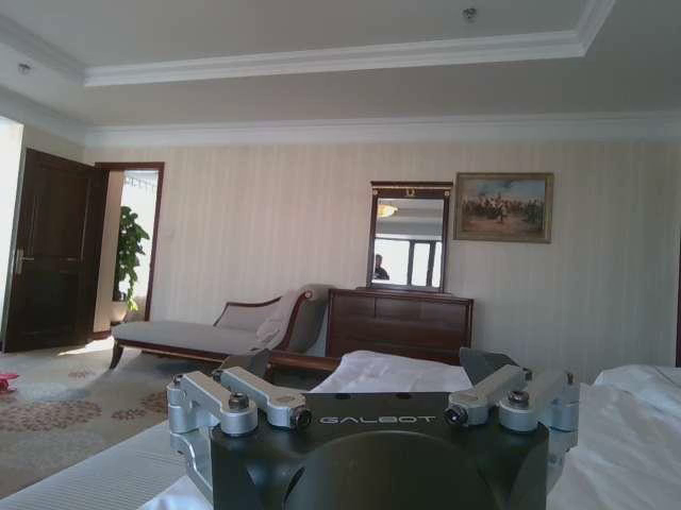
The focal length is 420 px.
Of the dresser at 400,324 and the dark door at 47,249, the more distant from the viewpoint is the dark door.
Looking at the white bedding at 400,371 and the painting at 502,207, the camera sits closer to the white bedding.
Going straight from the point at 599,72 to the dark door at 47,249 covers 5.09 m.
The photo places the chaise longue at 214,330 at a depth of 3.84 m.
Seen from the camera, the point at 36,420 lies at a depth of 2.42 m.
